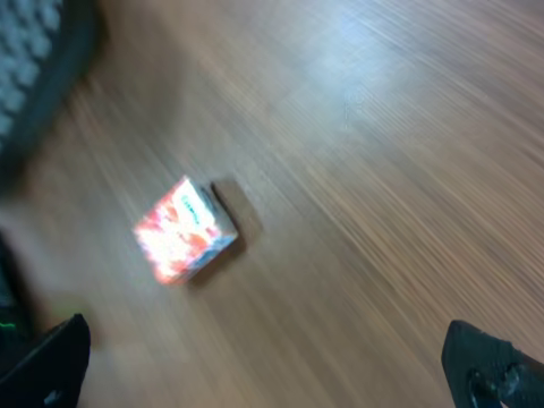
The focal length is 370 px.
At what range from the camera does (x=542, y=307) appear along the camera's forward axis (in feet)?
0.606

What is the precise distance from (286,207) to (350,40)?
0.119m

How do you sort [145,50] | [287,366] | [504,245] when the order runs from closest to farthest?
1. [504,245]
2. [287,366]
3. [145,50]

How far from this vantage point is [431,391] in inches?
8.28

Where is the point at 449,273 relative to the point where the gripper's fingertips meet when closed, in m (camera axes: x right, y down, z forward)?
(0.101, 0.005, 0.112)

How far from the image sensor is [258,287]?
0.273 m

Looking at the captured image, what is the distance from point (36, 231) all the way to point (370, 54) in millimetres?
432

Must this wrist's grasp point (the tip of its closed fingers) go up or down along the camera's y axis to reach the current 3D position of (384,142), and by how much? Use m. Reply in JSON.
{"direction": "up", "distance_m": 0.072}

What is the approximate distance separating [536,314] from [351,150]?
133 millimetres

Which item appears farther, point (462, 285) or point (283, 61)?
point (283, 61)

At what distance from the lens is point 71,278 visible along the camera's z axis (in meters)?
0.404

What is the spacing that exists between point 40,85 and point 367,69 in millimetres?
345

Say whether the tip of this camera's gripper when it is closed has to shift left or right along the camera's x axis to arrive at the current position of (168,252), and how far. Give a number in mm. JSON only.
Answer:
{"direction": "left", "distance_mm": 79}

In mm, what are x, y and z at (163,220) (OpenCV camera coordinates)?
(-85, 13, 289)

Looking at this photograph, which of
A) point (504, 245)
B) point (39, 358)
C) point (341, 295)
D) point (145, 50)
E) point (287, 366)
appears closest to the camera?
point (39, 358)

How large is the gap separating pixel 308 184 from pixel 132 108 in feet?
0.675

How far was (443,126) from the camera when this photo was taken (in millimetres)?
210

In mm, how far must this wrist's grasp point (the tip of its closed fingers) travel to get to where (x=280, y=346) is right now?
181

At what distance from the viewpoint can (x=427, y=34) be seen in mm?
215

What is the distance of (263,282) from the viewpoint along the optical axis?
27.1 cm

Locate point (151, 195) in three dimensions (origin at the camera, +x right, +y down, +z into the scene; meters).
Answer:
(-0.111, -0.008, 0.337)

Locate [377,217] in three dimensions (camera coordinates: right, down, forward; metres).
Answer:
(0.065, 0.008, 0.228)

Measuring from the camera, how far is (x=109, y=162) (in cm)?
37.1

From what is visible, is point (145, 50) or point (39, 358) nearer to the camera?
point (39, 358)

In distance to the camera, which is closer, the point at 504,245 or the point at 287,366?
the point at 504,245

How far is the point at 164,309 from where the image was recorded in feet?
1.067

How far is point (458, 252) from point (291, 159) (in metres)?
0.120
